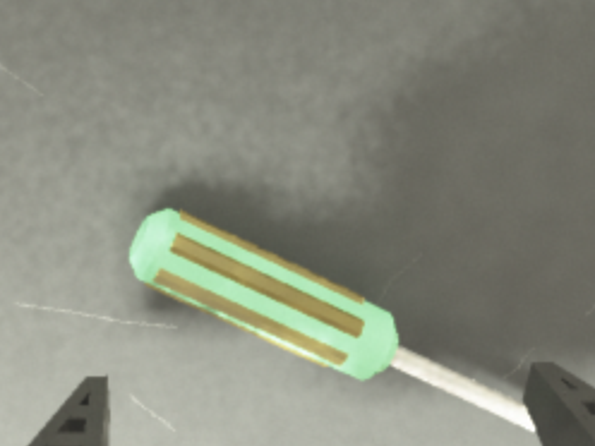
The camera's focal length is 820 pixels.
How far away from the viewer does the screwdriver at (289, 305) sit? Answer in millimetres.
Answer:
160 millimetres, roughly.
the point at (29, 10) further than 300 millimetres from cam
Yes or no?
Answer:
No.
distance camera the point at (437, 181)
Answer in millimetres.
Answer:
The depth is 171 millimetres.
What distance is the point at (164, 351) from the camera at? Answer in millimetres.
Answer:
The point at (164, 351) sits about 178 millimetres away.
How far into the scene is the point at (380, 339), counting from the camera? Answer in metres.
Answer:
The depth is 0.167 metres.
